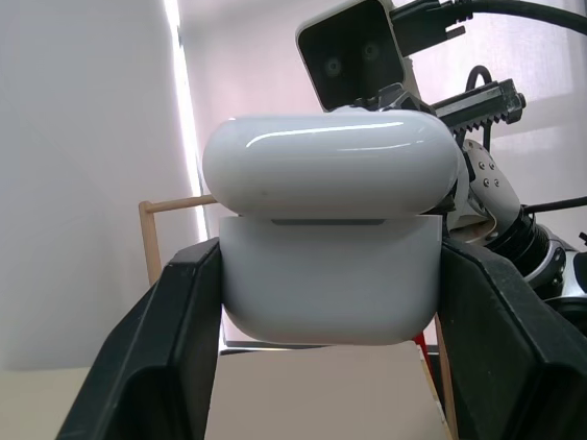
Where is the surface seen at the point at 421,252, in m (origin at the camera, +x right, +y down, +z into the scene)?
(0.028, 0.007, 0.089)

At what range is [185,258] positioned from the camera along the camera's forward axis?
0.086 metres

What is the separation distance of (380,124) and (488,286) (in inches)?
1.40

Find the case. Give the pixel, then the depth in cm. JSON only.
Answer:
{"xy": [329, 244], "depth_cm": 9.0}

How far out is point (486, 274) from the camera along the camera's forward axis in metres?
0.075

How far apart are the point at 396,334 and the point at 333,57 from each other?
143mm

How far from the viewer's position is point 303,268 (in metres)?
0.091

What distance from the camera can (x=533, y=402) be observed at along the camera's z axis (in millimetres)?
62

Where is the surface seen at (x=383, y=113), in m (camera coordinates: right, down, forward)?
(0.018, -0.021, 0.083)

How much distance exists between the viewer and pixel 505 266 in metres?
0.076

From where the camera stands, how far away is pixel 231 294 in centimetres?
9.4

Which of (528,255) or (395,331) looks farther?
(528,255)

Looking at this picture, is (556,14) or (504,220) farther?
(504,220)

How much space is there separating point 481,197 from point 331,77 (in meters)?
0.142

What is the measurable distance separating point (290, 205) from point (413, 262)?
0.030 metres

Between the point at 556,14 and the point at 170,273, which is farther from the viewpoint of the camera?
the point at 556,14

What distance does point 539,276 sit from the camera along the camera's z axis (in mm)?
311

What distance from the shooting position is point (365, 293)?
9.0 centimetres
